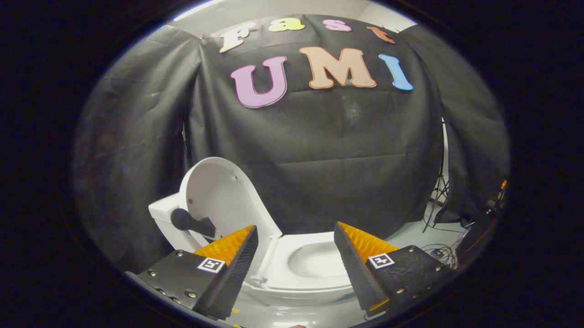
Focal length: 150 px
how far is it the toilet lid at (219, 194) to point (374, 215)
Use mm. No need to be exact.
774 mm

In terms of depth, which comes first from the camera: the bowl at (315, 262) or point (268, 66)?
the bowl at (315, 262)

In the actual world, the bowl at (315, 262) is how far from point (327, 235), in mm? No need to be exact.
131 mm

Depth of the toilet lid at (219, 194) from the viewer, in mm? No need to be exact.
413 mm

Work out how far point (419, 179) is from point (268, 66). Use mm. No need to be exact.
1092 mm

Along the viewing direction, how far away is point (322, 275), in mm? No need to be exact.
389 mm

